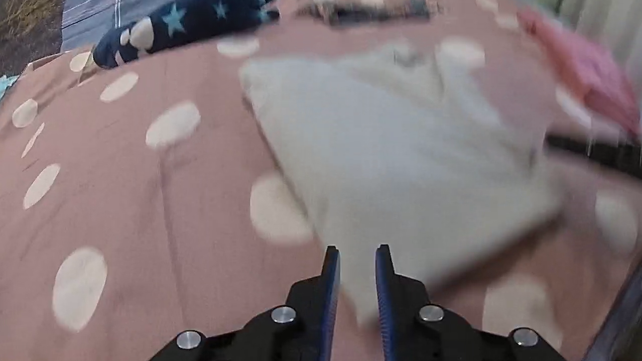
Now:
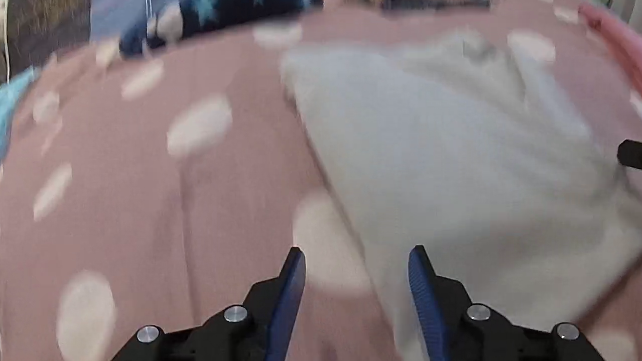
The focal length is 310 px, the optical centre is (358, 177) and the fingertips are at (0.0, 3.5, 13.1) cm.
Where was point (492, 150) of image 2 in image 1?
[416, 140]
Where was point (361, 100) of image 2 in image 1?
[304, 102]
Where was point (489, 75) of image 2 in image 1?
[416, 78]
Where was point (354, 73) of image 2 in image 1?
[302, 79]
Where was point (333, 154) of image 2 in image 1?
[285, 145]
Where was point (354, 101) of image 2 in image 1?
[298, 102]
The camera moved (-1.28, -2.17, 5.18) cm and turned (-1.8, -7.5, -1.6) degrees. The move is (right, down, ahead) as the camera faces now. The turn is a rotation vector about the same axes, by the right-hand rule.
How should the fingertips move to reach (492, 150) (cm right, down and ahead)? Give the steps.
Same point in image 1: (416, 140)
Lens distortion: too large to triangulate
Depth ≈ 19.1 cm
Right of the camera ≈ 8.9 cm
Down from the camera ≈ -1.7 cm
Offset = (right, down, depth) − fingertips = (8.9, -1.7, 19.1) − (0.0, 3.5, 13.1) = (8.9, -5.2, 6.0) cm
Between the fingers? no
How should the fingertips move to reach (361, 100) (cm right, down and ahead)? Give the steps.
Same point in image 1: (304, 102)
Lens distortion: too large to triangulate
Depth ≈ 21.6 cm
Right of the camera = (x − centre x) × depth ÷ focal length = (361 − 358) × 21.6 ÷ 310 = 0.2 cm
Down from the camera = (y − centre y) × depth ÷ focal length = (100 − 177) × 21.6 ÷ 310 = -5.4 cm
Offset = (right, down, depth) − fingertips = (0.2, -5.4, 21.6) − (0.0, 3.5, 13.1) = (0.2, -8.9, 8.5) cm
Between the fingers? no
